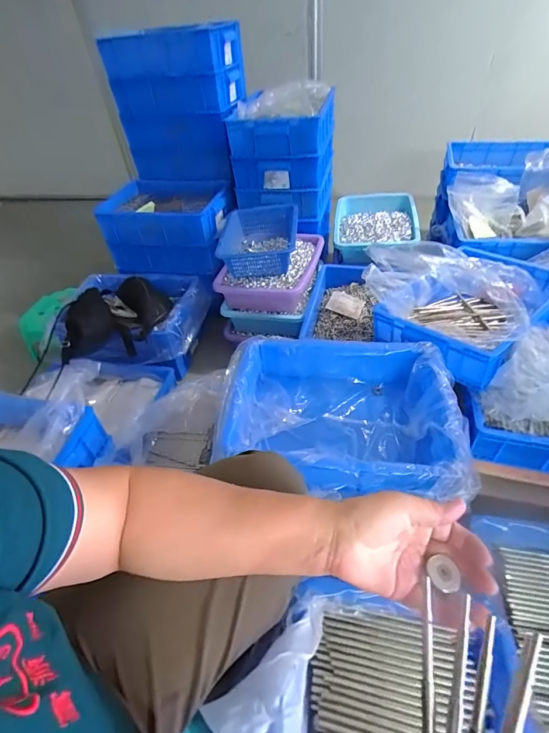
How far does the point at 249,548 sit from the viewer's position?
32.1 centimetres

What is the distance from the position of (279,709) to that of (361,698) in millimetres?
132

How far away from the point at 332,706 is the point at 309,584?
152mm

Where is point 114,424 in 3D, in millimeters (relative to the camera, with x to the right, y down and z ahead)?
(-435, 156, 1001)

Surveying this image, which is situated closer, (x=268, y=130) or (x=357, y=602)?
(x=357, y=602)

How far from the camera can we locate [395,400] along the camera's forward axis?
81.9cm

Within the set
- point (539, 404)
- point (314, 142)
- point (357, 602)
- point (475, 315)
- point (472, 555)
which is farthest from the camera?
point (314, 142)

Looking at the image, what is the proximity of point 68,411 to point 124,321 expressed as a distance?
58.7cm

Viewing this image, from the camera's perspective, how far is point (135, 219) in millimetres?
1240

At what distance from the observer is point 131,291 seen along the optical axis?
1.26m

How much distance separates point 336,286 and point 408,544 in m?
1.03

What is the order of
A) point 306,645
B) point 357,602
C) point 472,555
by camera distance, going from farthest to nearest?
point 357,602 > point 306,645 > point 472,555

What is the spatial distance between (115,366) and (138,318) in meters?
0.18

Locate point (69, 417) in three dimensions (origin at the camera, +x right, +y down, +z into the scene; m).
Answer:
(-0.403, 0.100, 0.724)

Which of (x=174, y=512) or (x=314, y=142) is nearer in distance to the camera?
(x=174, y=512)

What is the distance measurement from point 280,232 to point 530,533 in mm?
1076

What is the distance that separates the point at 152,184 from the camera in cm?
151.1

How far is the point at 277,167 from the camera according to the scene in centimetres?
115.2

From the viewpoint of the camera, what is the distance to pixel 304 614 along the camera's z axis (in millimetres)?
568

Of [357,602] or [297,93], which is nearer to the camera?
[357,602]

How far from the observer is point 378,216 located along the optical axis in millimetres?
1349

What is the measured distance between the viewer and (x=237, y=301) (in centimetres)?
116.1

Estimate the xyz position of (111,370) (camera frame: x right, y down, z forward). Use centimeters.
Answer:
(-51.5, 1.4, 116.9)
